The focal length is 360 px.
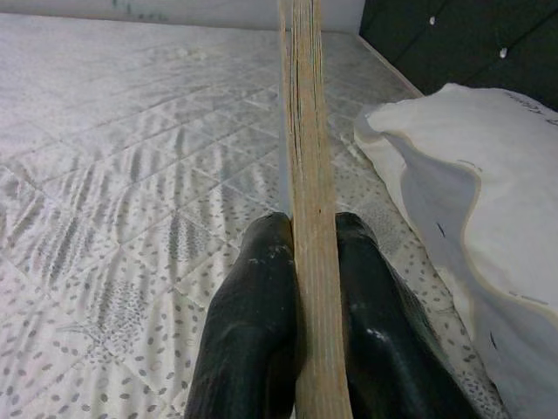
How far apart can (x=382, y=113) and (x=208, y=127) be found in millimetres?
343

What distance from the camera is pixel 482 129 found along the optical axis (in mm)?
499

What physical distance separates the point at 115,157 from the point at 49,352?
1.147 feet

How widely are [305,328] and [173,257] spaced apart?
433 mm

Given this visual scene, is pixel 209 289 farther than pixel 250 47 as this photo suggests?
No

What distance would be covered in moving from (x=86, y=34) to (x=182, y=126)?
590 mm

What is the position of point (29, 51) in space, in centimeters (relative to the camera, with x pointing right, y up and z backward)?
(-64.8, 40.5, -90.5)

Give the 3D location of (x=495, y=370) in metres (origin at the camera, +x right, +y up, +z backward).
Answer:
(0.231, -0.174, -0.379)

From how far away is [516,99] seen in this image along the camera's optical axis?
1.816ft

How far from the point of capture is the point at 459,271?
442 mm

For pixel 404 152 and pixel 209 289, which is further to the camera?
pixel 404 152

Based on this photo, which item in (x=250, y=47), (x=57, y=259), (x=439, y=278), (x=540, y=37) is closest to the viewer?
(x=57, y=259)

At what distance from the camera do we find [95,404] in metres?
0.332

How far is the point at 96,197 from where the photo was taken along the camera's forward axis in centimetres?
53.5

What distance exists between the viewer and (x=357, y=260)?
0.066 m

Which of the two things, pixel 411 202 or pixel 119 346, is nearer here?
pixel 119 346

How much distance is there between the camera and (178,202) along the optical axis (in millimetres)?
546

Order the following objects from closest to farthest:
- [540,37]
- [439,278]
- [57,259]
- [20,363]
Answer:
[20,363] < [57,259] < [439,278] < [540,37]

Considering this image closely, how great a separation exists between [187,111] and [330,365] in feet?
2.522

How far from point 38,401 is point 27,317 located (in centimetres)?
9.9

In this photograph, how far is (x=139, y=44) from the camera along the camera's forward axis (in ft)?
3.351

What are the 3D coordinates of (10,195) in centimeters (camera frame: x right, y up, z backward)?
(-40.2, 2.0, -52.3)

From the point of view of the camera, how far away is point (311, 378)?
0.202ft
